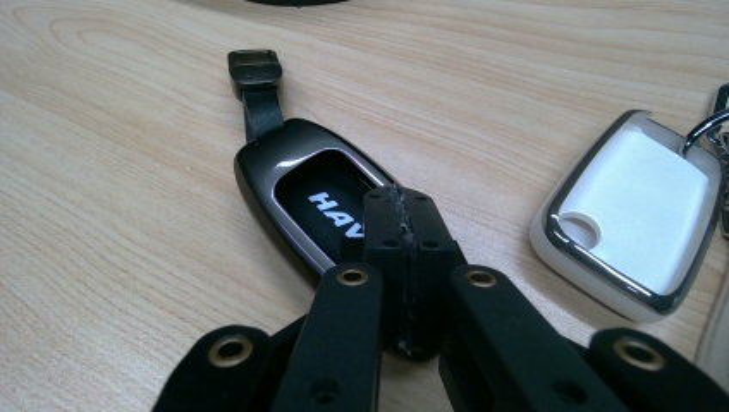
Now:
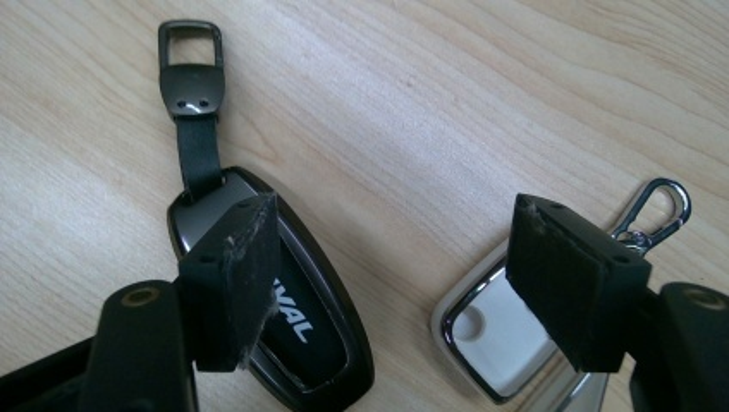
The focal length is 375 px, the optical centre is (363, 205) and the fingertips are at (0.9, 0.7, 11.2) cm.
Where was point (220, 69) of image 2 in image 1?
[278, 62]
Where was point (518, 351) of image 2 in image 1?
[662, 248]
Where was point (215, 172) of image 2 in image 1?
[278, 124]
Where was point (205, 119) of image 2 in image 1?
[267, 89]
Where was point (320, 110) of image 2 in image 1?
[366, 92]
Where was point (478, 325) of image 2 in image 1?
[592, 232]
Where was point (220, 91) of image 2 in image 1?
[278, 74]
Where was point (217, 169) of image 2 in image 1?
[279, 122]
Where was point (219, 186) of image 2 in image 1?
[282, 131]
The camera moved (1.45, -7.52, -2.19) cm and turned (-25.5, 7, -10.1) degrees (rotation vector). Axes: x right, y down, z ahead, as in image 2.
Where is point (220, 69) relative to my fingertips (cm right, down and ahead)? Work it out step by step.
Match in image 1: (278, 62)
Lens distortion: small
Corrected for the turn = (278, 62) rotated by (25.5, -7, 10.1) degrees = (242, -227)
Disparity in y = -227 - 69 = -296 px
Pixels from centre = -227 - 205 = -432 px
Depth = (focal length * move down - pixels from centre * move ahead) / disparity = (375 * (-7.52) - (-432) * (-2.19)) / (-296) = (-2820 - 946.08) / (-296) = -3766.08 / (-296) = 12.7 cm
Right of the camera = (x - centre x) * depth / focal length = (220 - 363) * 12.7 / 375 = -4.8 cm
Down from the camera = (y - centre y) * depth / focal length = (69 - 205) * 12.7 / 375 = -4.6 cm
Offset = (right, down, depth) - fingertips = (-4.8, -4.6, 12.7) - (0.9, 0.7, 11.2) = (-5.7, -5.3, 1.5) cm
Between the fingers? no
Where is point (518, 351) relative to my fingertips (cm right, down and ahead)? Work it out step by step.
Match in image 1: (662, 248)
Lens distortion: small
Corrected for the turn = (662, 248) rotated by (25.5, -7, 10.1) degrees = (601, 127)
Disparity in y = 127 - 351 = -224 px
Pixels from centre = 127 - 205 = -78 px
Depth = (focal length * move down - pixels from centre * move ahead) / disparity = (375 * (-7.52) - (-78) * (-2.19)) / (-224) = (-2820 - 170.82) / (-224) = -2990.82 / (-224) = 13.4 cm
Right of the camera = (x - centre x) * depth / focal length = (518 - 363) * 13.4 / 375 = 5.5 cm
Down from the camera = (y - centre y) * depth / focal length = (351 - 205) * 13.4 / 375 = 5.2 cm
Offset = (right, down, depth) - fingertips = (5.5, 5.2, 13.4) - (0.9, 0.7, 11.2) = (4.6, 4.5, 2.2) cm
Between the fingers? no
